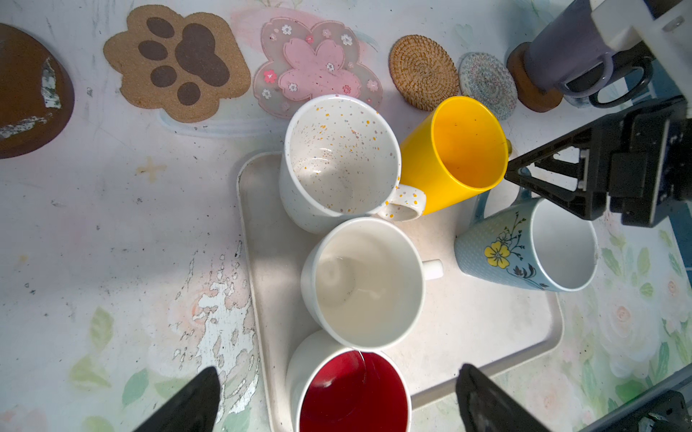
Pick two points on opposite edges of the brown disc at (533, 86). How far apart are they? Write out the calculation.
Real span: about 10.6 cm
Edges: (511, 51), (549, 110)
Apparent span = sqrt((549 - 511)^2 + (110 - 51)^2) = 70 px
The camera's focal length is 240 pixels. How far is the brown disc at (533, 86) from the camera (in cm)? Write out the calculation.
Distance = focal length * real span / apparent span = 240 * 10.6 / 70 = 36.3 cm
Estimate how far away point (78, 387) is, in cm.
18.7
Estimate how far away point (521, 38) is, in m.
0.407
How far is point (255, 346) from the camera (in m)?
0.226
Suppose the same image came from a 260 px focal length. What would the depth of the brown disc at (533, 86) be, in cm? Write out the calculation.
Distance = focal length * real span / apparent span = 260 * 10.6 / 70 = 39.4 cm
